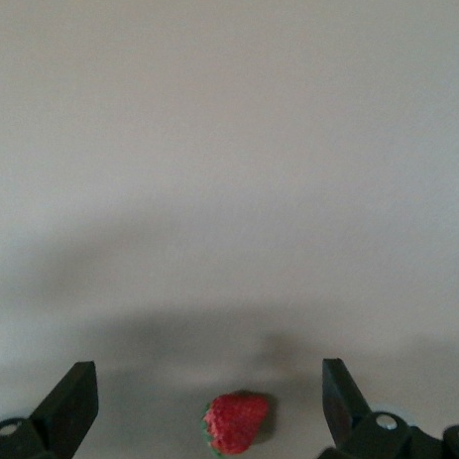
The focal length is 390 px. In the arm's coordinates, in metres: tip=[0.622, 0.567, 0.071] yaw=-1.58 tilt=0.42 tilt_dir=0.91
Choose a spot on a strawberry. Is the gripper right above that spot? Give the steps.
Strawberry: at (231, 419)
Spot straight below the gripper: (250, 342)
Gap right in the picture: about -0.010 m
Gap up in the picture: about -0.041 m
Picture right, in the arm's axes = (cos(yaw), sin(yaw)) = (cos(-1.58), sin(-1.58)) = (-0.009, -1.000)
Picture up, in the arm's axes = (-sin(yaw), cos(yaw)) = (1.000, -0.009)
Move = gap right * picture right + gap up * picture up = -0.010 * (-0.009, -1.000) + (-0.041) * (1.000, -0.009) = (-0.041, 0.010) m
Target = tip + move = (0.622, 0.567) + (-0.041, 0.010) = (0.581, 0.577) m
Distance to move = sqrt((-0.041)^2 + 0.010^2) = 0.042 m
Lined up (within 0.02 m)? 0.042 >= 0.02, so no
